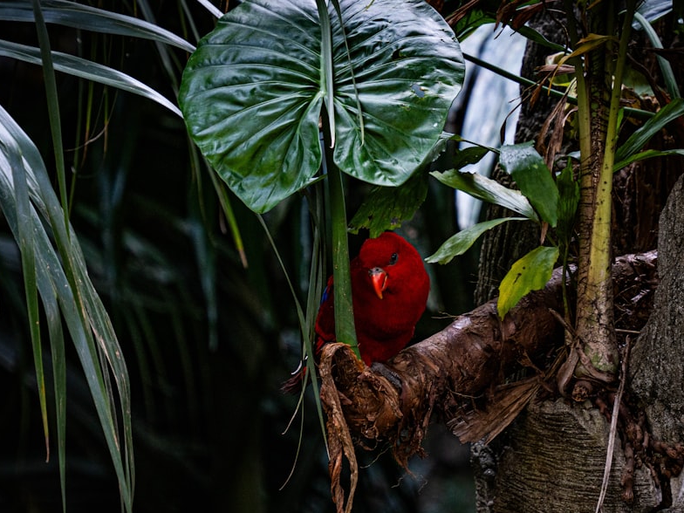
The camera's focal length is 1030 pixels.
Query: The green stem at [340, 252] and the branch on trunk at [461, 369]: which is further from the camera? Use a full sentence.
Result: Of the green stem at [340, 252] and the branch on trunk at [461, 369], the one with the larger depth is the branch on trunk.
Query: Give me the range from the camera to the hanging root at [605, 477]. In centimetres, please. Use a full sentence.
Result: The distance from the camera to the hanging root at [605, 477] is 98 cm.
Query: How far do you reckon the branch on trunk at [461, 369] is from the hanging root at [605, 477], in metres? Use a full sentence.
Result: The hanging root at [605, 477] lies at a distance from the branch on trunk at [461, 369] of about 0.18 m.
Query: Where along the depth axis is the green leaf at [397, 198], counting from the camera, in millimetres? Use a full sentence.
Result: Seen from the camera, the green leaf at [397, 198] lies at a depth of 1019 mm.
